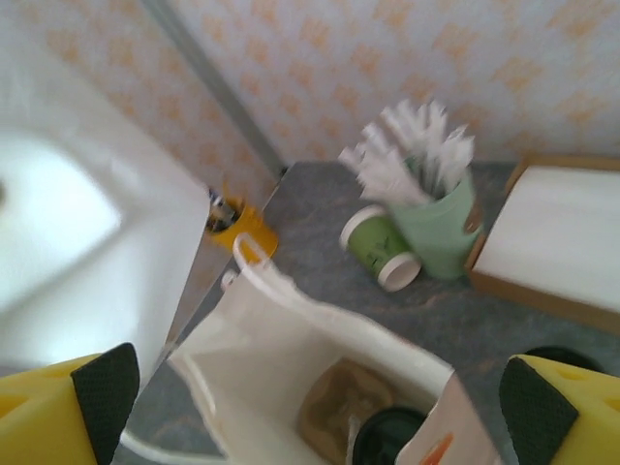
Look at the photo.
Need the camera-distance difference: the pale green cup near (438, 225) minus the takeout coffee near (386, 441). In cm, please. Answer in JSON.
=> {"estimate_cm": 12.4}
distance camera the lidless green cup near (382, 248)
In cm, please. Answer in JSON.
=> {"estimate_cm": 54.7}
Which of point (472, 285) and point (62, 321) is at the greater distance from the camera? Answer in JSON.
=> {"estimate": "point (472, 285)"}
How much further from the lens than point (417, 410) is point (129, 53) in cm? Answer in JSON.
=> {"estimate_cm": 34.2}
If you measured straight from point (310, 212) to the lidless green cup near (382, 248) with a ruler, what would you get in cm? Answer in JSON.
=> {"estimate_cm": 27.1}
